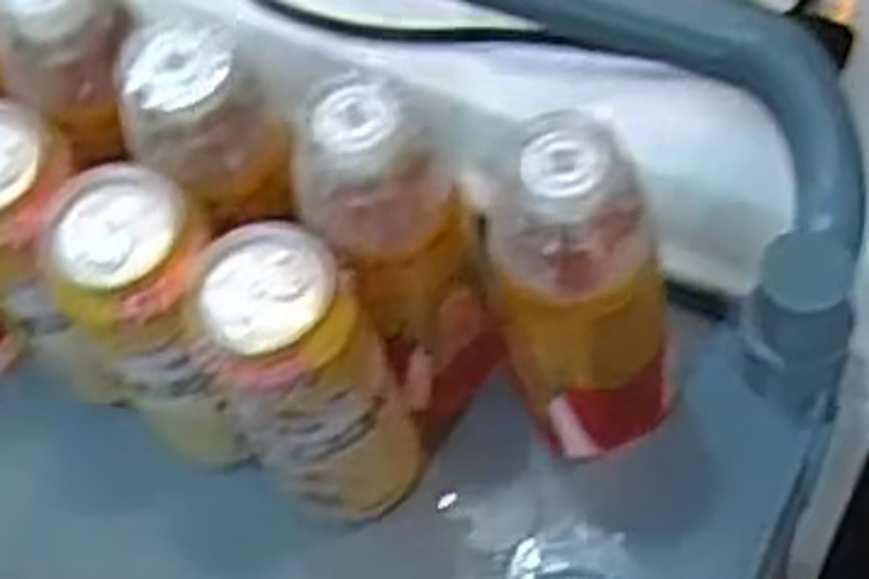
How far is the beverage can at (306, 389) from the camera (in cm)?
63.4
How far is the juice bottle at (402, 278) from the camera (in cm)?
64.1
